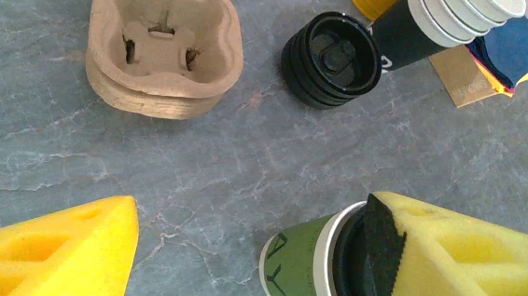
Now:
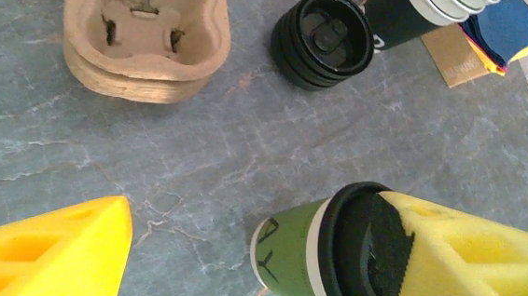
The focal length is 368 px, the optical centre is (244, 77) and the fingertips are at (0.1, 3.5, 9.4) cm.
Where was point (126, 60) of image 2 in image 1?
[145, 77]
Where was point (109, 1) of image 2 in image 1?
[129, 22]
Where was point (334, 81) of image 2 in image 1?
[342, 100]
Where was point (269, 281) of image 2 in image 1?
out of view
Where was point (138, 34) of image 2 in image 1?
[155, 53]
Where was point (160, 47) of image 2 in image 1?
[176, 66]
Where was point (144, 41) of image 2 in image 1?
[160, 59]
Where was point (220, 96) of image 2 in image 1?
[232, 113]
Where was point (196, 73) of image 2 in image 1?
[210, 90]
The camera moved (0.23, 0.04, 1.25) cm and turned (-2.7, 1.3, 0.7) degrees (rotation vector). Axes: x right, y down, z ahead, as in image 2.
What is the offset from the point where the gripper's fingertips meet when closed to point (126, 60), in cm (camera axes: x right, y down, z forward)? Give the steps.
In image 1: (145, 77)
Lens distortion: small
Corrected for the turn = (145, 77) rotated by (2.7, -1.3, -0.7) degrees = (136, 61)
Parallax in x = 136 − 126 = 10 px
Pixels from centre = 136 − 244 = -108 px
Depth = (focal length × move right − pixels from centre × move ahead) ÷ parallax = (368 × 0.23 − (-108) × 1.25) ÷ 10 = (84.64 − (-135)) ÷ 10 = 219.64 ÷ 10 = 22.0 cm
Right of the camera = (x − centre x) × depth ÷ focal length = (126 − 244) × 22.0 ÷ 368 = -7.1 cm
Down from the camera = (y − centre y) × depth ÷ focal length = (60 − 77) × 22.0 ÷ 368 = -1.0 cm
From the fingertips = (right, down, depth) − fingertips = (-7.1, -1.0, 22.0) − (0.1, 3.5, 9.4) = (-7.2, -4.5, 12.6) cm
Between the fingers? no
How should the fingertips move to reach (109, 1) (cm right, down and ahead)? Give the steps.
In image 1: (129, 22)
Lens distortion: small
Corrected for the turn = (129, 22) rotated by (2.7, -1.3, -0.7) degrees = (118, 5)
Parallax in x = 118 − 109 = 9 px, too small to triangulate
Depth ≈ 27.5 cm
Right of the camera = (x − centre x) × depth ÷ focal length = (109 − 244) × 27.5 ÷ 368 = -10.1 cm
Down from the camera = (y − centre y) × depth ÷ focal length = (1 − 77) × 27.5 ÷ 368 = -5.7 cm
From the fingertips = (right, down, depth) − fingertips = (-10.1, -5.7, 27.5) − (0.1, 3.5, 9.4) = (-10.2, -9.2, 18.1) cm
Between the fingers? no
